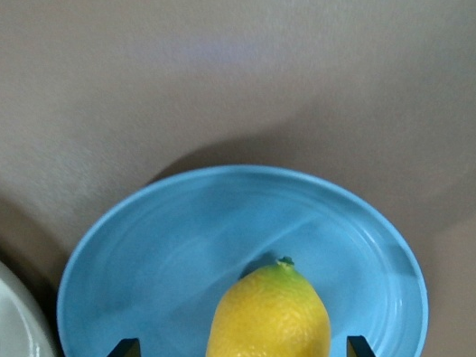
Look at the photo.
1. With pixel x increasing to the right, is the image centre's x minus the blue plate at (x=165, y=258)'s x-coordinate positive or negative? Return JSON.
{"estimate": "positive"}
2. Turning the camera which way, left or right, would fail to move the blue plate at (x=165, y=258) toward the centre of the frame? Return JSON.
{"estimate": "right"}
